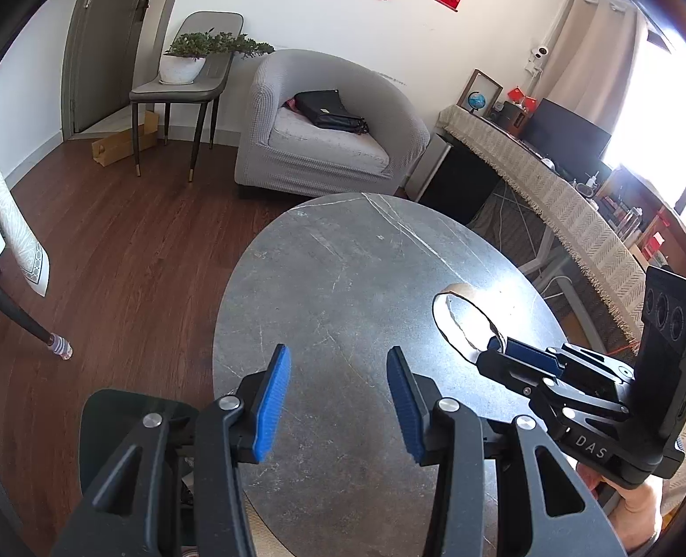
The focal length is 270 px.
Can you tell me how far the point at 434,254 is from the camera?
0.321 meters

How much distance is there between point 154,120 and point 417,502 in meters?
1.812

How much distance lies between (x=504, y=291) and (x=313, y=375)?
304mm

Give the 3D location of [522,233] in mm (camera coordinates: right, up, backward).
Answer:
(1061, 267, -1334)

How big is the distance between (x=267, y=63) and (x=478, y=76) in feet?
4.180

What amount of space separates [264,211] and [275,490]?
110.0cm

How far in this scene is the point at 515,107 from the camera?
46.66 inches

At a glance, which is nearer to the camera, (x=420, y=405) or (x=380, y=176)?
(x=420, y=405)

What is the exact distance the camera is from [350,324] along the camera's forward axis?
0.206 meters

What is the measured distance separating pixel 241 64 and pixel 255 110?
2.188 ft

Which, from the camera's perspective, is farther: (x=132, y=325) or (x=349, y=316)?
(x=132, y=325)

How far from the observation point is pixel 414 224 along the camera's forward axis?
0.352 meters

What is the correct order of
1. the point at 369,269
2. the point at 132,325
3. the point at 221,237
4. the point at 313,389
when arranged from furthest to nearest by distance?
the point at 221,237
the point at 132,325
the point at 369,269
the point at 313,389

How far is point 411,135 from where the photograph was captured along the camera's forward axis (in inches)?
36.72

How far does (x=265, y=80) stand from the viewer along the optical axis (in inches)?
26.90

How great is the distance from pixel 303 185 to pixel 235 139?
0.747m

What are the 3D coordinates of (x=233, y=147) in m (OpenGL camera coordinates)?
(-0.658, 0.797, -1.403)

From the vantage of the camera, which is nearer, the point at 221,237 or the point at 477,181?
the point at 221,237

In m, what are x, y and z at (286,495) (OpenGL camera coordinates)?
(-0.030, -0.118, -0.110)

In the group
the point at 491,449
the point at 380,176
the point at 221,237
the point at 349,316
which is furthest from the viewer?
the point at 380,176

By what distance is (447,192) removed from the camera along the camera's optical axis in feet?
4.983

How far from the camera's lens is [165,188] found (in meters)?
0.977

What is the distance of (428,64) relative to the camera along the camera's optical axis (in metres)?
1.143
